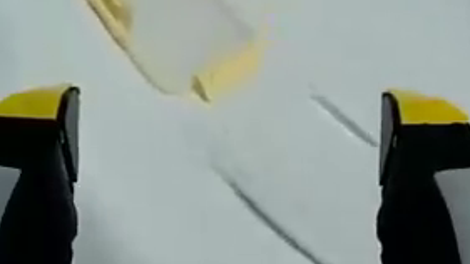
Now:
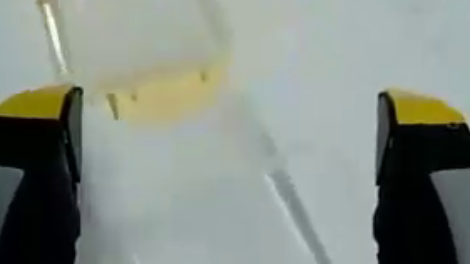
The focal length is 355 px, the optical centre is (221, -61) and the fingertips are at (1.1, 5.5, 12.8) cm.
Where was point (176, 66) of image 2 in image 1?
[224, 59]
